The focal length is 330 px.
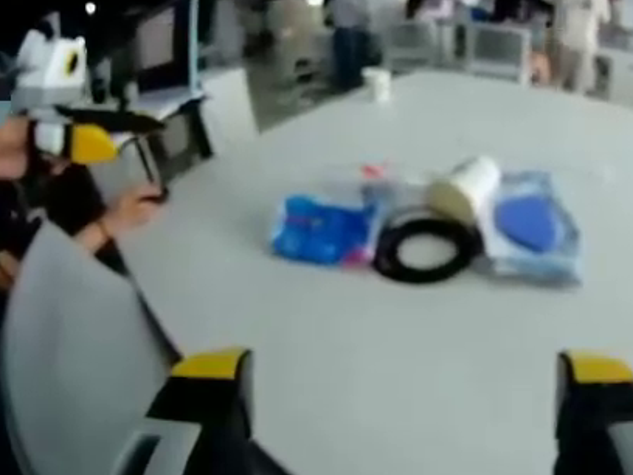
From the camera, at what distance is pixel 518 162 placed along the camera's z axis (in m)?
0.47

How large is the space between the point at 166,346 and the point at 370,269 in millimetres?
254

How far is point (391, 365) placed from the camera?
261 millimetres

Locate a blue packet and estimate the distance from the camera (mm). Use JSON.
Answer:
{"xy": [321, 228], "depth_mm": 392}

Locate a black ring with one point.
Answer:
(427, 250)

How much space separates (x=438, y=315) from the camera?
289mm

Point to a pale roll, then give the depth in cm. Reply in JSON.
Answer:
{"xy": [463, 193], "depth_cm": 32.9}

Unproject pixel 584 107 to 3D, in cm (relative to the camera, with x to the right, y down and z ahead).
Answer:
(72.5, -35.9, 63.8)

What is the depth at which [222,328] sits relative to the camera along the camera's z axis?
33.2 centimetres

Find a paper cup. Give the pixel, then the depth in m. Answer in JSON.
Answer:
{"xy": [379, 84], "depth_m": 0.799}

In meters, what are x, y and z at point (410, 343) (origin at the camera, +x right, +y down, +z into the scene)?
(0.079, 0.095, 0.273)

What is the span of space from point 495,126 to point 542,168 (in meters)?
0.20

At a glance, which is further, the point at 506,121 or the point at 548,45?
the point at 548,45

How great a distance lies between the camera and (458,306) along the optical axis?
0.953 ft

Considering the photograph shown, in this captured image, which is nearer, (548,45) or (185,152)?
(548,45)

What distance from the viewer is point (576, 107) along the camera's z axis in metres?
0.64

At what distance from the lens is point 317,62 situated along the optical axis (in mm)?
4024

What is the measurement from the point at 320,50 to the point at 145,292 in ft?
15.00

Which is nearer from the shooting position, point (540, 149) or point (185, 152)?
point (540, 149)

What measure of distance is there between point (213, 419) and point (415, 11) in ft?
10.99

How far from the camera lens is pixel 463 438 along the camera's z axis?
0.20 meters
